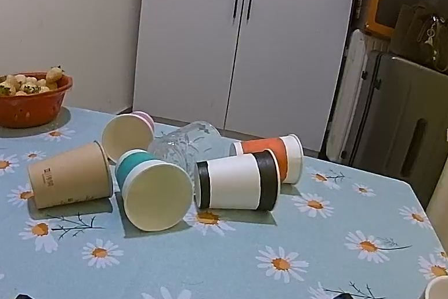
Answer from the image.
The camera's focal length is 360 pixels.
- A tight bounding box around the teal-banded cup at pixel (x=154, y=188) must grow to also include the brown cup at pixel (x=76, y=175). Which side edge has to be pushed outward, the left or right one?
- left
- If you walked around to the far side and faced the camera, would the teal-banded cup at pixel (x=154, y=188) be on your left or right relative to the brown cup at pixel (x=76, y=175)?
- left
